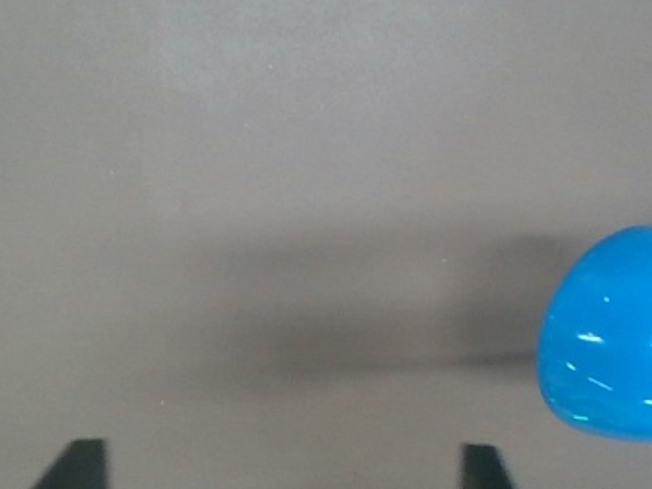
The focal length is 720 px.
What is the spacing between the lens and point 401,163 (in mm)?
551

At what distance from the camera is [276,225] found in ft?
1.846

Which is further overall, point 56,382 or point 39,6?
point 56,382

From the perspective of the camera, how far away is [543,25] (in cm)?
52.7

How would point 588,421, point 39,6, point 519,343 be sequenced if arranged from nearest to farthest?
point 588,421
point 39,6
point 519,343

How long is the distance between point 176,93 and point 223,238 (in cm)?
11.7

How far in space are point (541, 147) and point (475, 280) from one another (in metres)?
0.116

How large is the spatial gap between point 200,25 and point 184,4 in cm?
1.9

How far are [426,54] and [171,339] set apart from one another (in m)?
0.302

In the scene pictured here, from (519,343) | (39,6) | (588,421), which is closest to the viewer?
(588,421)

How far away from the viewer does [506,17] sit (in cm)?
52.7

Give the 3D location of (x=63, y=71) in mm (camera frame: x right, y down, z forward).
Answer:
(-199, -132, 541)

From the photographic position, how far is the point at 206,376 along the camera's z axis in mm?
590

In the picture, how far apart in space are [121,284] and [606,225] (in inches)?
15.20

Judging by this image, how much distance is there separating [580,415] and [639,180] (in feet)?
0.850

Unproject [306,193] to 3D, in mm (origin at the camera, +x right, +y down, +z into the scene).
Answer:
(-15, -40, 557)

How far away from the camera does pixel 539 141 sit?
1.789 ft

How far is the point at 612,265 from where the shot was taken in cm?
35.5

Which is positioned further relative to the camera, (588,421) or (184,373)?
(184,373)

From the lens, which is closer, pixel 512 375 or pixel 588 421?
pixel 588 421

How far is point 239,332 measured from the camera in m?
0.581

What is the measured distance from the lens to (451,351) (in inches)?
22.88

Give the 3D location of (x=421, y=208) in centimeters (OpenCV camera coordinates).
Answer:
(7.4, -2.9, 55.8)
